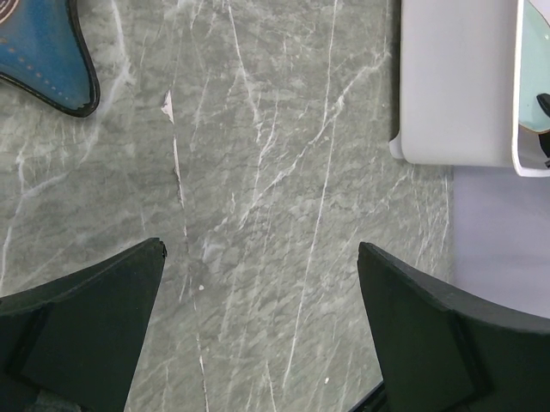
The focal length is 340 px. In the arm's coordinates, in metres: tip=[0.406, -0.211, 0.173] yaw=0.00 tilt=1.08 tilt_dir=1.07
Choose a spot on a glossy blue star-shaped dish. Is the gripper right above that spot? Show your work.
Glossy blue star-shaped dish: at (45, 56)
Spot straight below the gripper: (134, 229)
Error right in the image: about -0.065 m
Error up in the image: about 0.110 m
Image right, in the arm's axes = (cos(yaw), sin(yaw)) = (cos(0.00), sin(0.00)) = (1.000, 0.000)
Image up, in the arm's axes = (-sin(yaw), cos(yaw)) = (0.000, 1.000)
Move = error right * image right + error up * image up = -0.065 * (1.000, 0.000) + 0.110 * (0.000, 1.000) = (-0.065, 0.110) m
Target = tip + move = (0.406, -0.211) + (-0.065, 0.110) = (0.341, -0.101) m
Distance to move = sqrt((-0.065)^2 + 0.110^2) = 0.128 m
Lined up (within 0.02 m)? 0.128 >= 0.02, so no
